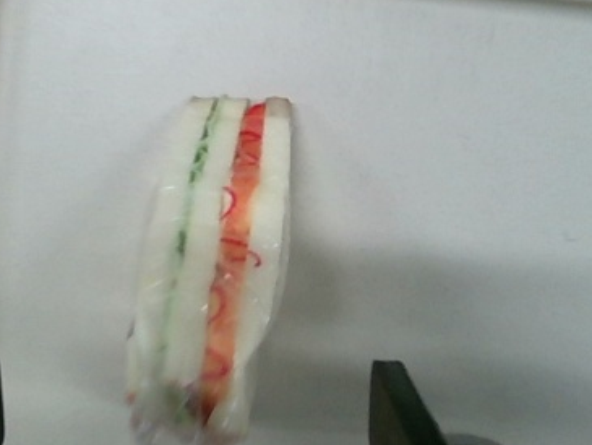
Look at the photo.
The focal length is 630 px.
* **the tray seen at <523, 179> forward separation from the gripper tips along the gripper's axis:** 13 cm.
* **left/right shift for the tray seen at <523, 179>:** Right by 14 cm.
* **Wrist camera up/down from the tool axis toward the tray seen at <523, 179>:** Up.
